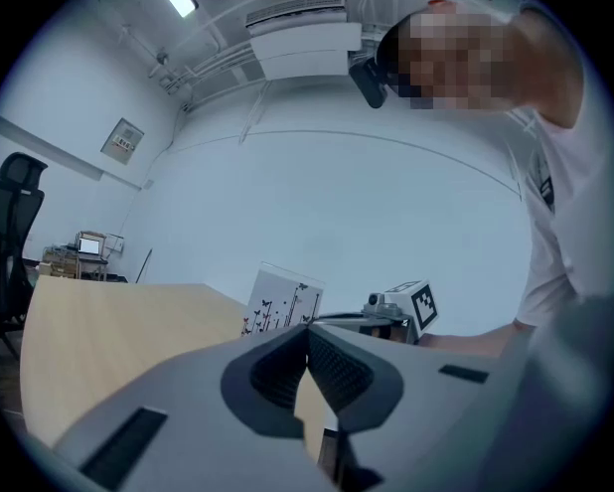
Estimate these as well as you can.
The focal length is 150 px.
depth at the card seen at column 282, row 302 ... 171mm
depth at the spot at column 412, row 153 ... 825mm
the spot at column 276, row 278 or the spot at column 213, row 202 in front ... the spot at column 276, row 278
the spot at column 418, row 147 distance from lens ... 823mm
